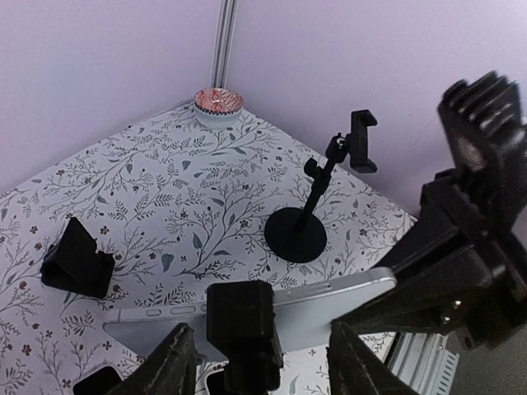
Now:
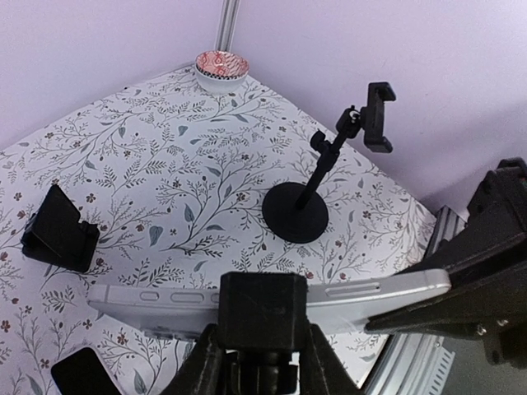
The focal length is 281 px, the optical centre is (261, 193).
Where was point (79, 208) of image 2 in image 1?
[95, 239]
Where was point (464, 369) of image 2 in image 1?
[470, 370]
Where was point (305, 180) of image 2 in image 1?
[303, 205]
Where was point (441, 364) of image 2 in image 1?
[446, 366]
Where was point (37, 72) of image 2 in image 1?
[47, 113]
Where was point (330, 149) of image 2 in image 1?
[322, 174]
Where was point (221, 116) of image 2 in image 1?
[221, 150]
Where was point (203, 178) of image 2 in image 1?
[208, 208]
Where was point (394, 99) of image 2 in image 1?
[375, 123]
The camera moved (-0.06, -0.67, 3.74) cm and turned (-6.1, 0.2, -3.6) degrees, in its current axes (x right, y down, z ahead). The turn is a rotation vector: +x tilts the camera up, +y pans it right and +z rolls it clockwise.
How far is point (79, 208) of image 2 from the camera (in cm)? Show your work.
Match in image 1: (95, 239)
Lens distortion: too large to triangulate
Depth by eye ~ 36.8 cm
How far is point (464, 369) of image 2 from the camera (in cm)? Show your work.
Match in image 1: (470, 370)
Lens distortion: too large to triangulate
Depth by eye ~ 33.6 cm
